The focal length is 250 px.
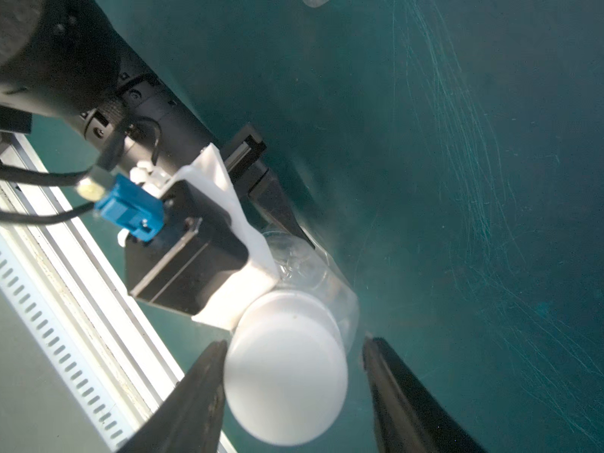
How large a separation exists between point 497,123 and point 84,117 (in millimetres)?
310

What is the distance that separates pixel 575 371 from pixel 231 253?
34.2 centimetres

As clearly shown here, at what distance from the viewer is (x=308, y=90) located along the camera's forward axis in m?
0.231

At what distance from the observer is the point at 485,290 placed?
0.812 ft

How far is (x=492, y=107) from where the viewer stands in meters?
0.225

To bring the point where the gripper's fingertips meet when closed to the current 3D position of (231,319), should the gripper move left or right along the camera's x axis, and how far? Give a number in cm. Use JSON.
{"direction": "left", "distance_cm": 2.5}

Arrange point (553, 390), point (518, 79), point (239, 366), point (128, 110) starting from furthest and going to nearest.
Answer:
point (553, 390) → point (518, 79) → point (128, 110) → point (239, 366)

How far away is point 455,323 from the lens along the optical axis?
254 millimetres

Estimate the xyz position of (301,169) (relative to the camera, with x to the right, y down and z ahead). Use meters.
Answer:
(-0.001, -0.052, 0.242)

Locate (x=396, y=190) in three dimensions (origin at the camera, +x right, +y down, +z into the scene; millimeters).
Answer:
(87, -32, 239)

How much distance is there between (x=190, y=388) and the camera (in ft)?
0.230

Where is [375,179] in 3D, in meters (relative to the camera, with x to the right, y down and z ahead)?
(0.068, -0.041, 0.239)

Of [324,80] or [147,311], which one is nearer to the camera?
[324,80]

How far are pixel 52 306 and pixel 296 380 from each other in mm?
342

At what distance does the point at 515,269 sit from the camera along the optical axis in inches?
9.58

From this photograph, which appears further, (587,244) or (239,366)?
(587,244)

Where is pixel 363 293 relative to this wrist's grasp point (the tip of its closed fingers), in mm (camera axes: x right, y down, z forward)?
(63, 14, 157)

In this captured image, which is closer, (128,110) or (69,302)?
(128,110)

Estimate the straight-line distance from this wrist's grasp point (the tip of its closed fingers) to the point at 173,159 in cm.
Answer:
12.4

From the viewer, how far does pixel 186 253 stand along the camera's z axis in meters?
0.084

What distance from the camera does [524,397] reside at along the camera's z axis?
26.0 centimetres

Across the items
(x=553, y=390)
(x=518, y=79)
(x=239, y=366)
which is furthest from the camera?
(x=553, y=390)

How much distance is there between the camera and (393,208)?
9.52 inches

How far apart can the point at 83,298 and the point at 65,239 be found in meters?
0.063

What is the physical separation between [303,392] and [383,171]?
0.197 m

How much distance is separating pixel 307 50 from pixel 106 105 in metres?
0.171

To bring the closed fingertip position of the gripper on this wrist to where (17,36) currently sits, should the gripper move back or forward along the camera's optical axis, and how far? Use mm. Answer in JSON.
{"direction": "back", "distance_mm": 23}
